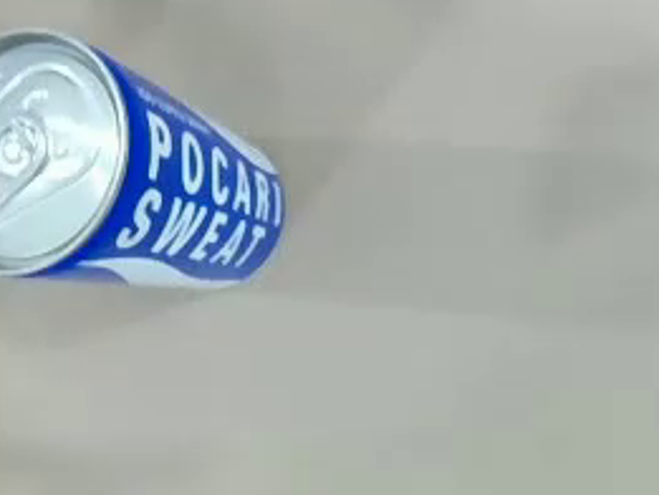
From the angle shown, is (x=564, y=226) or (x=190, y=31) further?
(x=190, y=31)

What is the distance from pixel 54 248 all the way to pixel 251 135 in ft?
0.447

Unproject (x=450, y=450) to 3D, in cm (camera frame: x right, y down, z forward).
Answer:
(3.9, 6.5, 28.8)

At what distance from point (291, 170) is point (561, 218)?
89 millimetres

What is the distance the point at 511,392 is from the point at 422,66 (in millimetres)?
110

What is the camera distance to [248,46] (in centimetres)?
31.1

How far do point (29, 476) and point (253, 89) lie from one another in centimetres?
16.0

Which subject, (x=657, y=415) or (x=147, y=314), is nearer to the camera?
(x=657, y=415)

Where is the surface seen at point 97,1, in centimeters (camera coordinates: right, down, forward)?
(-8.5, -9.2, 32.4)

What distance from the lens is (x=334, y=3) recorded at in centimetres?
30.6

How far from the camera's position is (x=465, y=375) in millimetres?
288

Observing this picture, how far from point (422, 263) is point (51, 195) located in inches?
5.62

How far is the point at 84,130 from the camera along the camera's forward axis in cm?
18.1

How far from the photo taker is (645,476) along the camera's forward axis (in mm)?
274

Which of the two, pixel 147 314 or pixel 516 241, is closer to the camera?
pixel 516 241

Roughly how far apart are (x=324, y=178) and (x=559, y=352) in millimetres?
95

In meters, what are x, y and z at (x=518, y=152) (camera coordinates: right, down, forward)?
(0.060, -0.031, 0.290)

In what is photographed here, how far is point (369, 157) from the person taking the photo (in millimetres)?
300

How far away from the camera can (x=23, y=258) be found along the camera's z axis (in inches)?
7.15

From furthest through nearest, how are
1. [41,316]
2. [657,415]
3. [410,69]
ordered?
[41,316]
[410,69]
[657,415]

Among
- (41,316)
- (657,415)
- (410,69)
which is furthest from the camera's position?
(41,316)

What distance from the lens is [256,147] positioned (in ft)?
1.004

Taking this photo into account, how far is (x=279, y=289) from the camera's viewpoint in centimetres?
30.2
